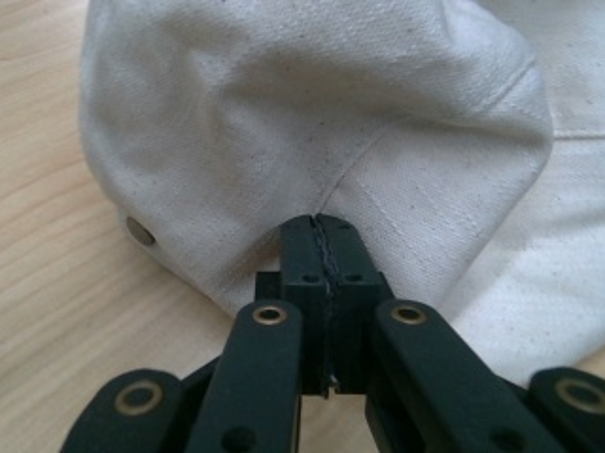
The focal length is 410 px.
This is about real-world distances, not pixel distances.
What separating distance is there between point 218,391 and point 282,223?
2.09 inches

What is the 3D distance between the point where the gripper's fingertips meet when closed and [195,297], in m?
0.048

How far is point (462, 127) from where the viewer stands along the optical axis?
95 mm

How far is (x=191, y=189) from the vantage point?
0.323ft

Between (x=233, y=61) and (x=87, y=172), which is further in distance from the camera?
(x=87, y=172)

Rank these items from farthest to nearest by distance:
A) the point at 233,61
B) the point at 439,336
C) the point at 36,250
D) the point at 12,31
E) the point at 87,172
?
the point at 12,31
the point at 87,172
the point at 36,250
the point at 233,61
the point at 439,336

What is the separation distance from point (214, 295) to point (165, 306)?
29 millimetres

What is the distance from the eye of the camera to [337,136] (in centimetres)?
9.6

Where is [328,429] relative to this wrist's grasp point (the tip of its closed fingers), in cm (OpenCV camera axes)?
(0.6, 5.2, 0.5)

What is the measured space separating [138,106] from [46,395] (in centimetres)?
8.9

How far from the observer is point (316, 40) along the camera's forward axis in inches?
3.69

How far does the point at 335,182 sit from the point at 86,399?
96 millimetres

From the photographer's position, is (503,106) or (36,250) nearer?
(503,106)

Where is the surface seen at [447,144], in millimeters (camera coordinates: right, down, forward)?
(33, -19, 97)

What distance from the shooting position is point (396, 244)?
3.91 inches

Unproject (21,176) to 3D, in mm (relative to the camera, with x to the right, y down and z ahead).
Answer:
(-117, -21, 161)

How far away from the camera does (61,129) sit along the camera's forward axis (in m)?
0.178

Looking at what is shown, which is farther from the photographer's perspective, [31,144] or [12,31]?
[12,31]

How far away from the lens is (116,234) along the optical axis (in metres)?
0.148

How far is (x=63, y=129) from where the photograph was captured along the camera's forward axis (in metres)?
0.178

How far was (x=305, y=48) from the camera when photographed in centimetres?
9.4

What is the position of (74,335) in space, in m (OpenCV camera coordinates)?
(-0.073, 0.035, 0.125)

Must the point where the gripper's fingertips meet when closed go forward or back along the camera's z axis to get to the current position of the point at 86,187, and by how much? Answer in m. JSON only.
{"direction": "forward", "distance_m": 0.046}

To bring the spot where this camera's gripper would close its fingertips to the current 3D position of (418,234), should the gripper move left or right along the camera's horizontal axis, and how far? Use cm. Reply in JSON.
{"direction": "right", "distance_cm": 2.6}

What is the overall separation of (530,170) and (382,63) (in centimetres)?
4.2

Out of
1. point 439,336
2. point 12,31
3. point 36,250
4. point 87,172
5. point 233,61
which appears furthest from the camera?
point 12,31

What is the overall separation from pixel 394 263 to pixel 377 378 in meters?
0.031
